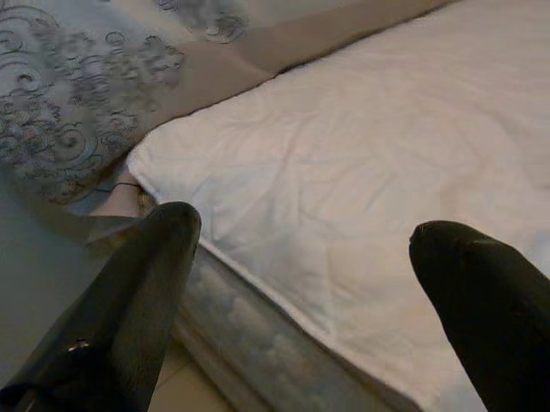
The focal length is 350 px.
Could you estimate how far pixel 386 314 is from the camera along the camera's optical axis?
245mm

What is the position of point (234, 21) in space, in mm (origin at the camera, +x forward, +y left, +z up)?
(538, 63, 285)

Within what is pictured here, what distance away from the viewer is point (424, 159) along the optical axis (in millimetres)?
364

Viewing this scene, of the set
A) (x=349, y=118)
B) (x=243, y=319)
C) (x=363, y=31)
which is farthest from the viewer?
(x=363, y=31)

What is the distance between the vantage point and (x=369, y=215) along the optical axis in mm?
312

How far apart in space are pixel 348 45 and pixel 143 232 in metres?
0.775

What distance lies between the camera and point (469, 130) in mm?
402

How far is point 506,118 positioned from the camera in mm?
414

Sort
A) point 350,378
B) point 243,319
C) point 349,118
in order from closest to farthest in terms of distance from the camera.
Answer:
point 350,378 < point 243,319 < point 349,118

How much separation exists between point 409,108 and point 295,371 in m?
0.356

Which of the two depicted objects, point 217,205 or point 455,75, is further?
point 455,75

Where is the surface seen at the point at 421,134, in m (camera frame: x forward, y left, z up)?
(0.406, -0.171, 0.083)

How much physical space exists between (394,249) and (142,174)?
323 mm

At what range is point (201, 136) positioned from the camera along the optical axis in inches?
18.72

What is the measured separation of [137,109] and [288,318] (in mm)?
360

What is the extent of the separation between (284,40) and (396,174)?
1.253 feet

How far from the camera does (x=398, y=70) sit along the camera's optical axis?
0.587 m

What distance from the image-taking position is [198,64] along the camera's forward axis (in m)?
0.515

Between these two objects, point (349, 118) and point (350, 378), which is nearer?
point (350, 378)

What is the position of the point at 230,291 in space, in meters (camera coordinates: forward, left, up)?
(0.348, 0.044, -0.086)

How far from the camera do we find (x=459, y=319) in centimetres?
8.2

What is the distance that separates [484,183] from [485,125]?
0.400 ft

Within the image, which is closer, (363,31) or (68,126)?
(68,126)
